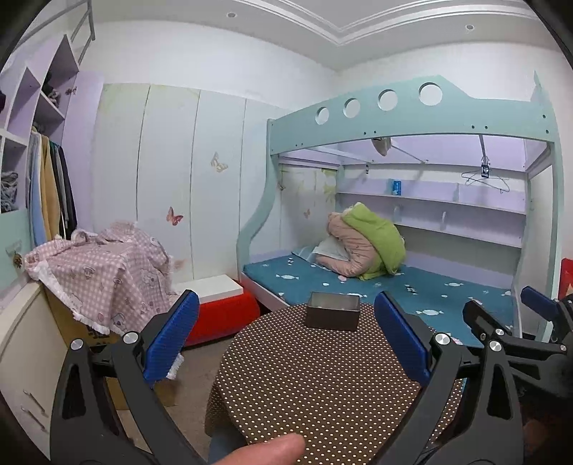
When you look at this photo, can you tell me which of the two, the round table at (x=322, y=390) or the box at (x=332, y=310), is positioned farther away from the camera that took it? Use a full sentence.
Between the round table at (x=322, y=390) and the box at (x=332, y=310), the greater distance from the camera belongs to the box.
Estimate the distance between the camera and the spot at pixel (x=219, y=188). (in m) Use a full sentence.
The distance between the lens and the spot at pixel (x=219, y=188) is 1.58 metres.
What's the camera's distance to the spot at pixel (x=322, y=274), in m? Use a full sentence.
The distance between the lens and the spot at pixel (x=322, y=274) is 1.65 metres.
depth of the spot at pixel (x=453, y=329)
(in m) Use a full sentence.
Relative to the camera, the spot at pixel (x=453, y=329) sits at a depth of 0.80 metres.
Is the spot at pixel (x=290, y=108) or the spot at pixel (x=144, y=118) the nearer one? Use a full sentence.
Weighing the spot at pixel (x=290, y=108) against the spot at pixel (x=144, y=118) for camera distance, the nearer is the spot at pixel (x=144, y=118).
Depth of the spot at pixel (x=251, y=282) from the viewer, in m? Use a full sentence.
From the viewpoint of this photo, the spot at pixel (x=251, y=282) is 1.63 metres away.
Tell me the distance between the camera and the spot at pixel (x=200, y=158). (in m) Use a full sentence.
The range from the camera to the spot at pixel (x=200, y=158) is 1.45 metres.
